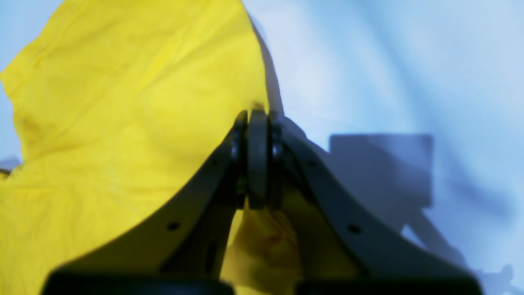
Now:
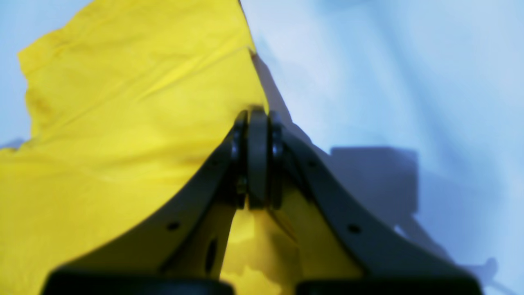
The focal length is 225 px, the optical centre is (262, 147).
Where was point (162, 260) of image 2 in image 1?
on the gripper
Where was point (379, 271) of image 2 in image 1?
on the gripper
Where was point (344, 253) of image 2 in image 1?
on the gripper
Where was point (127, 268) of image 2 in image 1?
on the gripper
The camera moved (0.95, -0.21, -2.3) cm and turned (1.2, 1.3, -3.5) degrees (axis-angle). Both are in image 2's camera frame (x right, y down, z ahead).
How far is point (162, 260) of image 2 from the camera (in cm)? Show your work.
In image 1: it moves with the camera, so can't triangulate
Depth: about 4.8 cm
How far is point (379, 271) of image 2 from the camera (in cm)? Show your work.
In image 1: it moves with the camera, so can't triangulate
Depth: about 4.6 cm
